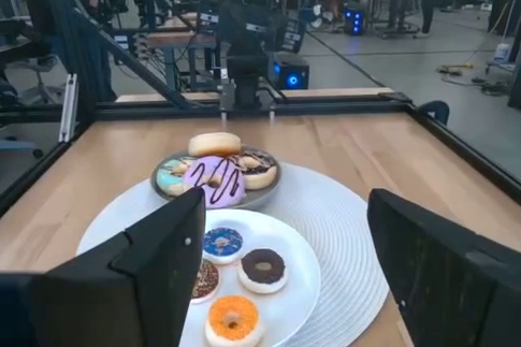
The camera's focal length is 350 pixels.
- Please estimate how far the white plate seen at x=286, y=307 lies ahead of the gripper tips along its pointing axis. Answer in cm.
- Something like 15.8cm.
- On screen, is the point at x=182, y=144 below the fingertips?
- No.
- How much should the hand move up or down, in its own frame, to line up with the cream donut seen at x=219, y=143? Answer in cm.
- Shift 11.9cm down.
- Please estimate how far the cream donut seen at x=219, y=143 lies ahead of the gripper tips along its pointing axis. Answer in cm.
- Something like 40.1cm.
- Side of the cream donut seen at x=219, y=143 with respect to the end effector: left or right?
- Left!
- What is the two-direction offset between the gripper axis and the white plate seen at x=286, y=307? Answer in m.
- You'd move 0.023m right and 0.196m down.
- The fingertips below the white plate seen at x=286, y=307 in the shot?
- No.
